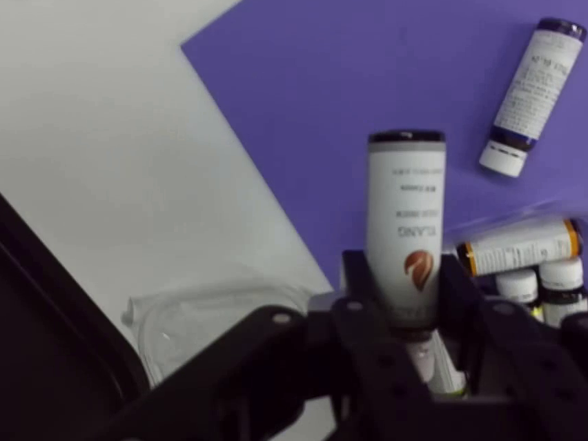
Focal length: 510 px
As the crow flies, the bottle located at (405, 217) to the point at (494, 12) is 179 millimetres.
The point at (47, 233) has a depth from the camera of 344 millimetres.
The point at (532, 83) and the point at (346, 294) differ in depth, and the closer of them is the point at (346, 294).
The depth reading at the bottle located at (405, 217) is 144 millimetres.
